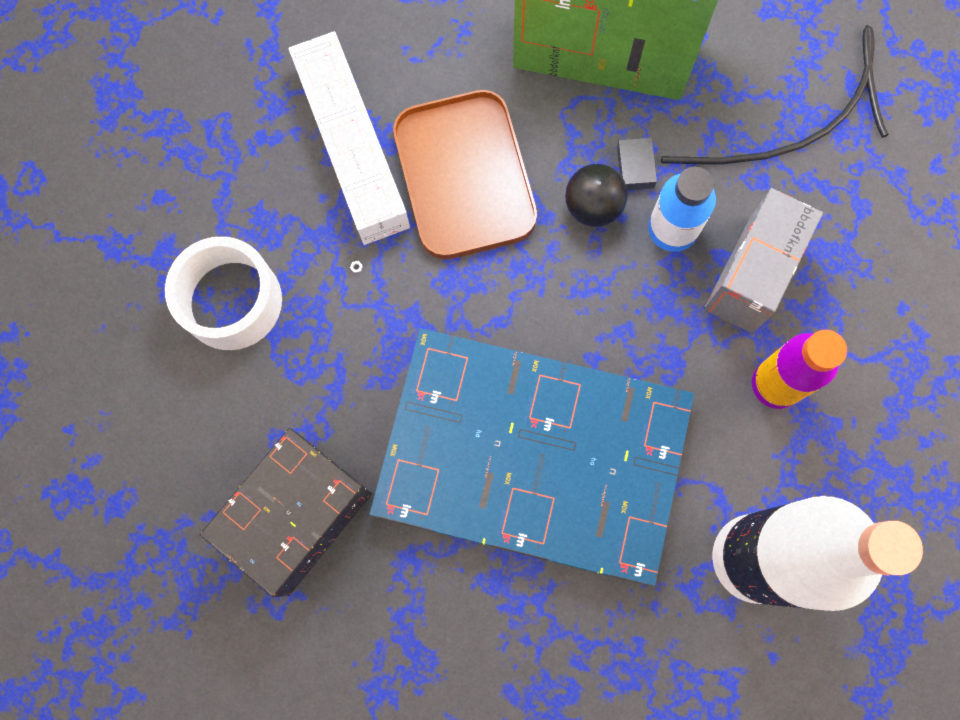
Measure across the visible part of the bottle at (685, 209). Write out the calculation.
Actual span ≈ 4.5 cm
Opposite edges: (659, 197), (707, 220)
Span in pixels = √((707 − 659)² + (220 − 197)²) = 53 px
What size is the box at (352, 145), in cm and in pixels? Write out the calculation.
Actual span ≈ 20.0 cm
Opposite edges: (312, 39), (387, 235)
Span in pixels = √((387 − 312)² + (235 − 39)²) = 210 px
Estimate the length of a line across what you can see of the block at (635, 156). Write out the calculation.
Actual span ≈ 4.8 cm
Opposite edges: (634, 139), (639, 189)
Span in pixels = √((639 − 634)² + (189 − 139)²) = 50 px
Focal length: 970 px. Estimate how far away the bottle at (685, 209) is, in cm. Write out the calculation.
Depth = focal length × actual span / span in pixels = 970 × 4.5 / 53 = 82.4 cm
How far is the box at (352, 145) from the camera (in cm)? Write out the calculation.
Depth = focal length × actual span / span in pixels = 970 × 20.0 / 210 = 92.4 cm
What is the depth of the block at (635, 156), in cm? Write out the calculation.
Depth = focal length × actual span / span in pixels = 970 × 4.8 / 50 = 93.1 cm
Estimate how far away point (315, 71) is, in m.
0.901
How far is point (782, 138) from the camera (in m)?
0.921
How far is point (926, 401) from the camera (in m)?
0.863
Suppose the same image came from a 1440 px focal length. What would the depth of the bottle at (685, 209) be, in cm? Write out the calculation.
Depth = focal length × actual span / span in pixels = 1440 × 4.5 / 53 = 122.3 cm
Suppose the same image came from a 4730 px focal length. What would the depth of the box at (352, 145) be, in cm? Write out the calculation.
Depth = focal length × actual span / span in pixels = 4730 × 20.0 / 210 = 450.5 cm
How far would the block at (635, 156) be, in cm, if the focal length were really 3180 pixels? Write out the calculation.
Depth = focal length × actual span / span in pixels = 3180 × 4.8 / 50 = 305.3 cm
